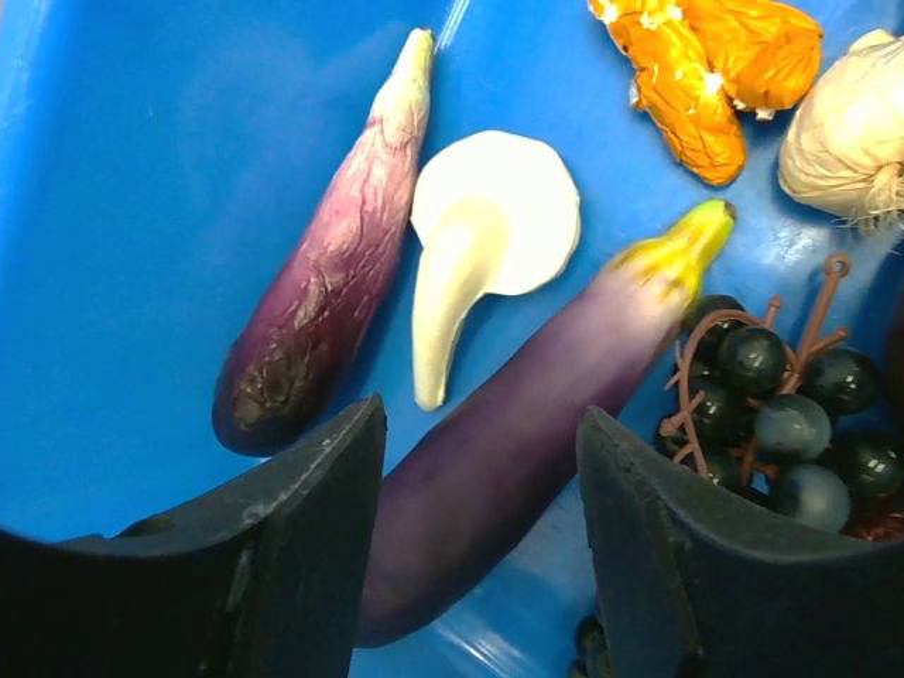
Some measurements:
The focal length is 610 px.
The blue bin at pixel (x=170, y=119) lies roughly 12.3 centimetres from the fingertips.
